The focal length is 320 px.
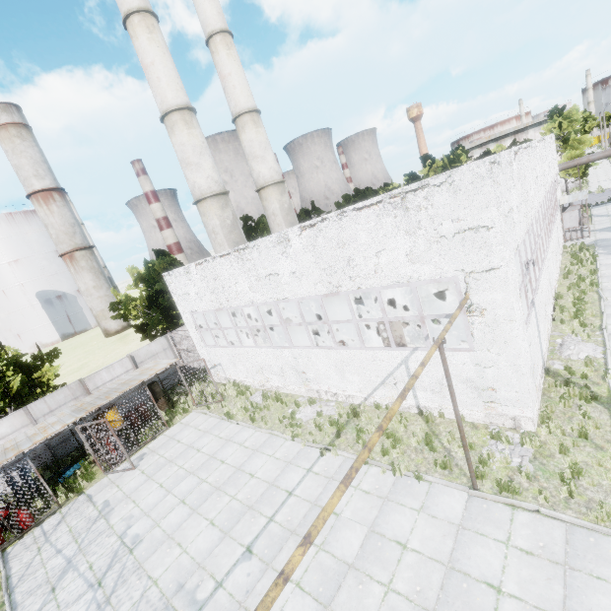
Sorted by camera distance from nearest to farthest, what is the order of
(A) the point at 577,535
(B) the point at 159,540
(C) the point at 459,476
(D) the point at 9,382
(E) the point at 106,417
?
(A) the point at 577,535 < (C) the point at 459,476 < (B) the point at 159,540 < (E) the point at 106,417 < (D) the point at 9,382

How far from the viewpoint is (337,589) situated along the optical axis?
7247 mm

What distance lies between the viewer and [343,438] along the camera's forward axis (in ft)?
39.5

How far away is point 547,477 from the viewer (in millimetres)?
8124

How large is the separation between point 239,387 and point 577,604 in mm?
16313

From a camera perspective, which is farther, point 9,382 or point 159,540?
point 9,382

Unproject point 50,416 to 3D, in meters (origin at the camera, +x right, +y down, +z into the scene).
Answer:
(-14.84, 6.47, 18.10)

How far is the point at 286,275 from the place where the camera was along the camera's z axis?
1329cm

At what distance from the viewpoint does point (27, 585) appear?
10.3 m

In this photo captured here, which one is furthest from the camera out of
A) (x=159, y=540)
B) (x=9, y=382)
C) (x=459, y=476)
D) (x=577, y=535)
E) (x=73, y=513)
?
(x=9, y=382)

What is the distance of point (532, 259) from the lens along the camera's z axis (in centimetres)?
1200

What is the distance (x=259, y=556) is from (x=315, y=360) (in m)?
7.43

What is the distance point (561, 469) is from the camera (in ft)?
26.9

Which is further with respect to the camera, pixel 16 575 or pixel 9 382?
pixel 9 382

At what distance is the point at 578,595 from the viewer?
5871 mm

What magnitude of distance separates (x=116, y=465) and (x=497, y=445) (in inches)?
628

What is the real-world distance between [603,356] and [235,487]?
46.8 ft

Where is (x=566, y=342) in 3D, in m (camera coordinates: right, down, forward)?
(10.47, 1.50, 12.77)

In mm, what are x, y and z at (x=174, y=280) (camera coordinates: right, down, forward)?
(-8045, -1523, 19314)

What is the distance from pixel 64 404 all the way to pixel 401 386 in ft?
63.8

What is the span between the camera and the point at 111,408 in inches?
623

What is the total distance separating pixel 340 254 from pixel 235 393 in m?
11.5

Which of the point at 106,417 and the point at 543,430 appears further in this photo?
the point at 106,417
